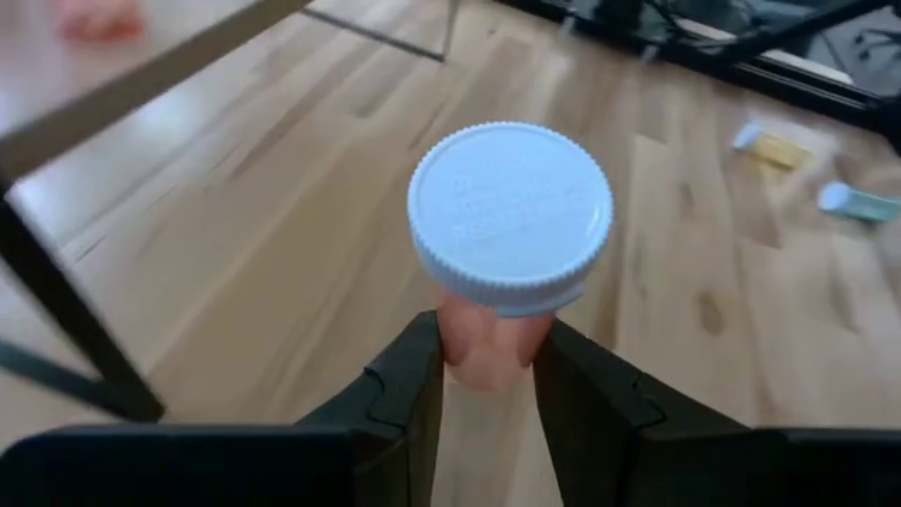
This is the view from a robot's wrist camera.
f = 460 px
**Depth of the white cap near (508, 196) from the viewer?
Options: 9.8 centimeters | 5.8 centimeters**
5.8 centimeters

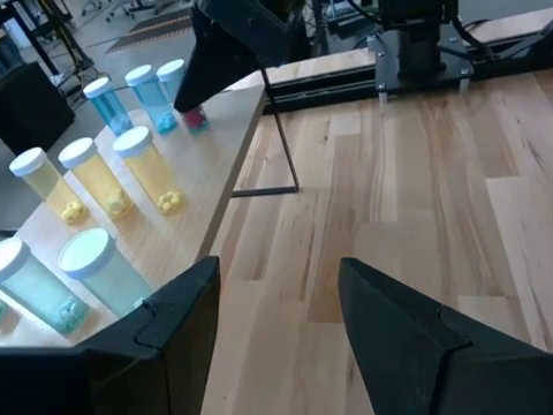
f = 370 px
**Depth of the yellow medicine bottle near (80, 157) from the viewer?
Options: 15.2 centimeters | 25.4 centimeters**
25.4 centimeters

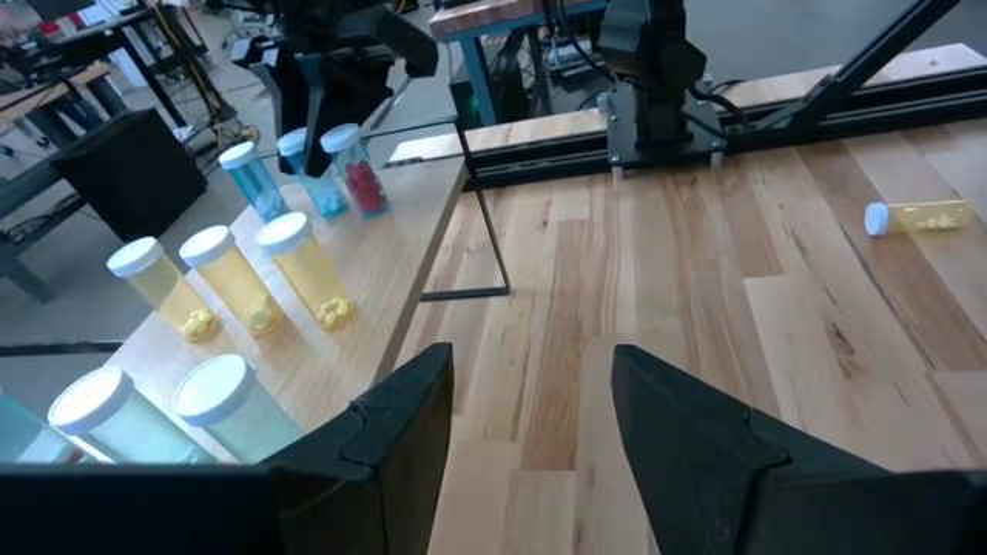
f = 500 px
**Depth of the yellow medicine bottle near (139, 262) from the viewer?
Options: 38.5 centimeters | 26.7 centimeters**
26.7 centimeters

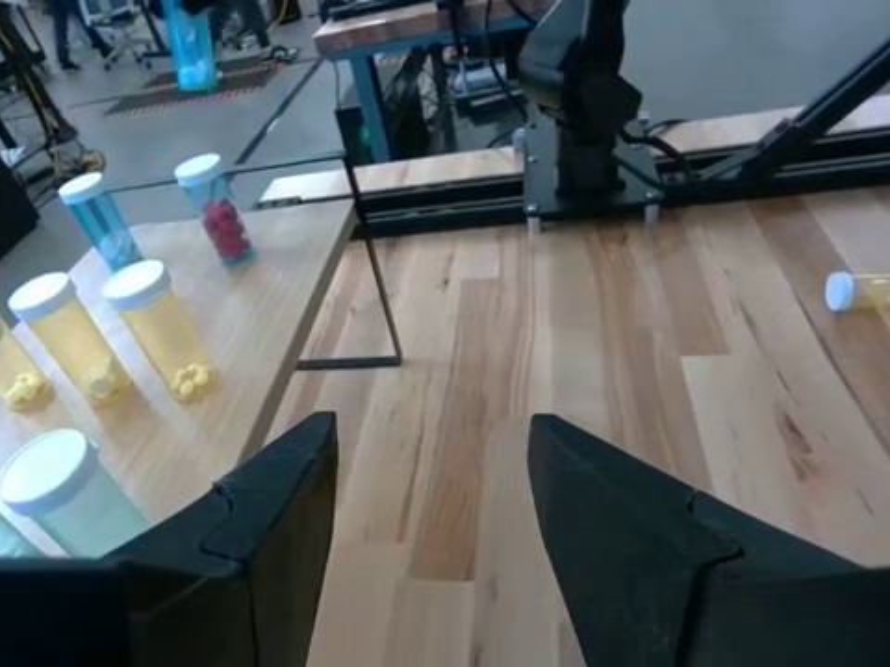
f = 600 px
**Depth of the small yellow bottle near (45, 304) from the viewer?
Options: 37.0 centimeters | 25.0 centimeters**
25.0 centimeters

